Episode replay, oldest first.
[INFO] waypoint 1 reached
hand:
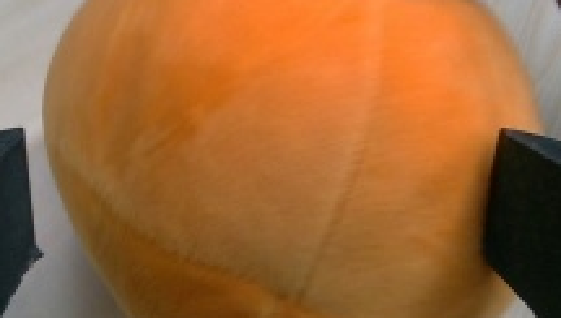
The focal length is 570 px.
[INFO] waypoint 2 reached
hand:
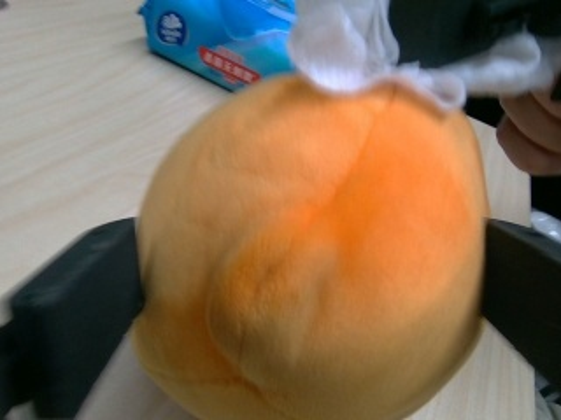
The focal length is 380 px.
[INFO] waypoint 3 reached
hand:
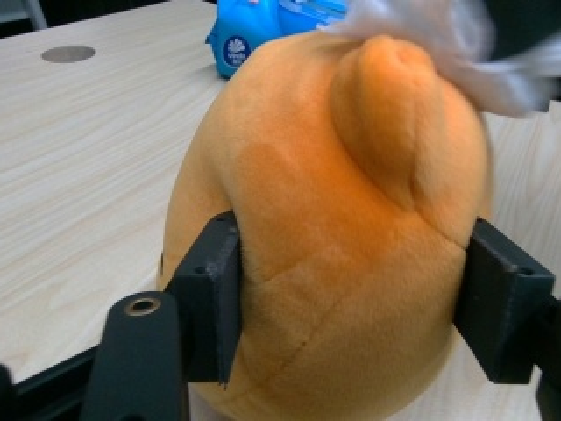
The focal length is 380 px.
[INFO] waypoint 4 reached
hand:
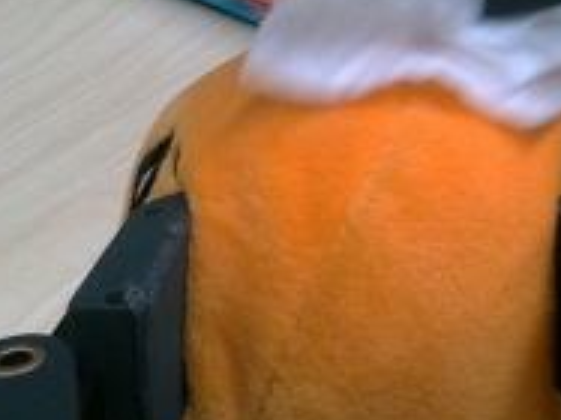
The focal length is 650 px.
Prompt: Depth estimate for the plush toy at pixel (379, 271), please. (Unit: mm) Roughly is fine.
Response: 81

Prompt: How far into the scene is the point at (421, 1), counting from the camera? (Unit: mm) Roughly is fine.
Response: 94

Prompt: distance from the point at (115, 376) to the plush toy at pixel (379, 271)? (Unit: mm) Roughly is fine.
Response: 33

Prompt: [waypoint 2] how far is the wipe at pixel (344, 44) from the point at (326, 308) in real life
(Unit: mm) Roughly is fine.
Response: 62

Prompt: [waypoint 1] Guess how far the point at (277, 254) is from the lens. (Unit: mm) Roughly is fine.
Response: 99

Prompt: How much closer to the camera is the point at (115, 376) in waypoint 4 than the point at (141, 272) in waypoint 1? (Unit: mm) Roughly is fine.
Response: 37

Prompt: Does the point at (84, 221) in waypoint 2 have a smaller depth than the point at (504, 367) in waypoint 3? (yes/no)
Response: no

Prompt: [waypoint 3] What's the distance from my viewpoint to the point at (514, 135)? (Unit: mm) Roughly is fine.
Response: 317

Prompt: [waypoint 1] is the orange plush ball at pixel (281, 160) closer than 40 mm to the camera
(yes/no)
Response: no

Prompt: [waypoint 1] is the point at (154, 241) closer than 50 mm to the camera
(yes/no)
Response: no

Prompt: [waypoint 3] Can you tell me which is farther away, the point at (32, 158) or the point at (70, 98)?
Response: point at (70, 98)

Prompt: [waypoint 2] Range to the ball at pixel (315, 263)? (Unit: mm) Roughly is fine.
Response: 77

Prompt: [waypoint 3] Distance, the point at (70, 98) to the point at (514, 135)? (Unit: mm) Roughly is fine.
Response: 384

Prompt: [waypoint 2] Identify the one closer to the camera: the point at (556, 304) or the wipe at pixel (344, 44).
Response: point at (556, 304)

